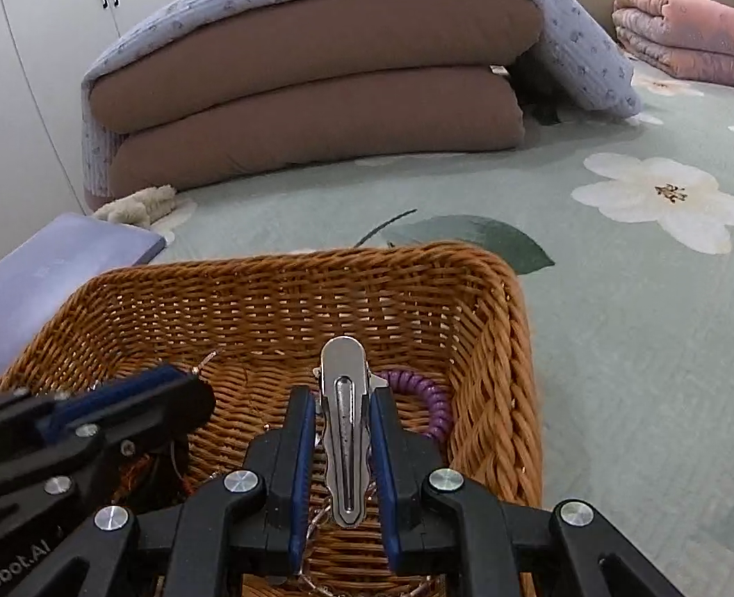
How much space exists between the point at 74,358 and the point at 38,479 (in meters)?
0.192

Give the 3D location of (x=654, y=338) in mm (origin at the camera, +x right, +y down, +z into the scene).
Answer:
(167, 24, 207)

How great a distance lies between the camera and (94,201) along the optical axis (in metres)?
0.630

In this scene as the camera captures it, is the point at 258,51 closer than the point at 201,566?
No

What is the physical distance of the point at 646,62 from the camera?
852 mm

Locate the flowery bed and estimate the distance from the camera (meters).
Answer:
[690, 314], 0.212 meters

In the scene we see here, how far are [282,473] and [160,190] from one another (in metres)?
0.503

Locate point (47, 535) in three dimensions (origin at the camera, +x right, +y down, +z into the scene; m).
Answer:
(-0.075, 0.057, 0.068)

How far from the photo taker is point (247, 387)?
0.743 feet

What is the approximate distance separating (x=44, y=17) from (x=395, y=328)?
149.2 cm

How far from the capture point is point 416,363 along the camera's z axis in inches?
8.54

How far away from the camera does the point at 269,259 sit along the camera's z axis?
228 millimetres

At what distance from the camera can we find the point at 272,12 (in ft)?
1.362

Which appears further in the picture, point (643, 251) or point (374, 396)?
point (643, 251)

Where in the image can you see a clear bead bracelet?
(378,596)

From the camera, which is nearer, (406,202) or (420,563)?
(420,563)

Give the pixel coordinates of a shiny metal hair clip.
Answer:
[344,432]

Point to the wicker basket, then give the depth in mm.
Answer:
(502, 355), 146 mm

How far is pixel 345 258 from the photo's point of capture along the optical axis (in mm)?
216

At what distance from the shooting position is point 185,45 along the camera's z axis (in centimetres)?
43.7

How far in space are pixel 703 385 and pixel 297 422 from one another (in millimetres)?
212
